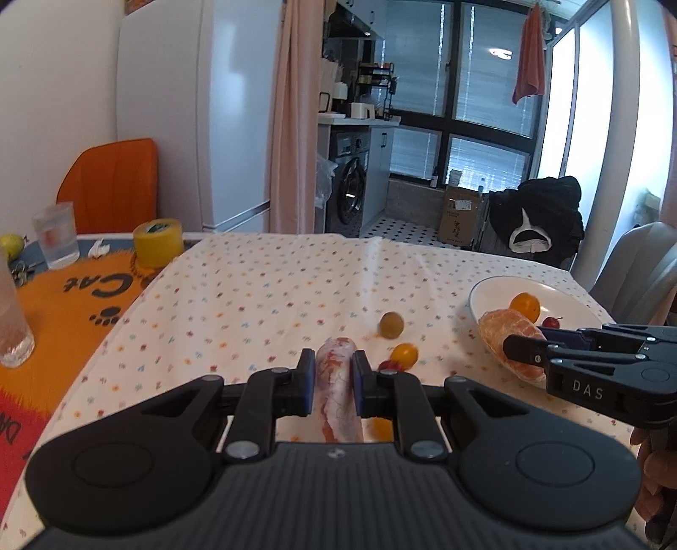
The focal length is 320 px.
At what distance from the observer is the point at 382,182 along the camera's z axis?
2549mm

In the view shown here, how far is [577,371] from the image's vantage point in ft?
0.41

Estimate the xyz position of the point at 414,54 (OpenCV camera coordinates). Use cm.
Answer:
(69.7, -202.6, 219.8)

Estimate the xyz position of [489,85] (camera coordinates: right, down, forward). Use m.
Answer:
(1.296, -1.661, 2.030)

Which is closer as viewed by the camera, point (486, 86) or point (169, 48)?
point (169, 48)

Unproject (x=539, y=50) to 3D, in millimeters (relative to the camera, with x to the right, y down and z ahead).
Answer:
(1277, -1456, 1242)

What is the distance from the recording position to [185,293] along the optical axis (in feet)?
1.09

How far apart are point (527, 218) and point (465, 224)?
1.33 metres

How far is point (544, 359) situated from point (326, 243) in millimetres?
391

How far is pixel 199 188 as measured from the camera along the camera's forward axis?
0.87 metres

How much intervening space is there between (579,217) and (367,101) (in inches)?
83.74

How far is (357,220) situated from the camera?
2.16m

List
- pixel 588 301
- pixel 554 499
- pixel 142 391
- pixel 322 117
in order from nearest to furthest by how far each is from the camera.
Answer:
pixel 554 499, pixel 142 391, pixel 588 301, pixel 322 117

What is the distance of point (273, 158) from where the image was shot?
3.617 ft

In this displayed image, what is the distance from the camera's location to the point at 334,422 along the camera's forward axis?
0.385 feet

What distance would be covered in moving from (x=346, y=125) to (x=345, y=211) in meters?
0.53

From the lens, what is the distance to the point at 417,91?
2339mm

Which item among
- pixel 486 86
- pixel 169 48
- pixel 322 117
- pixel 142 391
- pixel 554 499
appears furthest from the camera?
pixel 486 86

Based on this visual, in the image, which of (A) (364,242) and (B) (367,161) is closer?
(A) (364,242)

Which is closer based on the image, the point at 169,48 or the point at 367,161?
the point at 169,48

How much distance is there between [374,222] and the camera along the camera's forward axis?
2661 millimetres

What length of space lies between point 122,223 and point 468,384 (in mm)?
1071

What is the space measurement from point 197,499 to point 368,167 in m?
2.28
